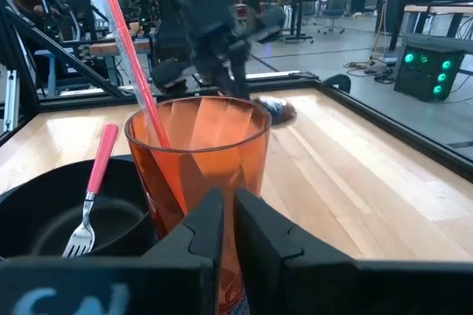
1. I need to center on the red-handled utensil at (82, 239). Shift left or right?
Left
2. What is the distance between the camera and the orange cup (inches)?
Approx. 8.3 in
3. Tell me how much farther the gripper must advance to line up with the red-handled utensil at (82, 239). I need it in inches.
Approx. 6.2 in
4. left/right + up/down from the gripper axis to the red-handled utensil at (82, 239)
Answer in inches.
Left 5.5 in, then down 5.3 in
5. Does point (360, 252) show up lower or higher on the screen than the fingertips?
Lower
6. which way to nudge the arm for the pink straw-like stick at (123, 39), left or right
Left
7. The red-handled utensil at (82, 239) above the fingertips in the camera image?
No
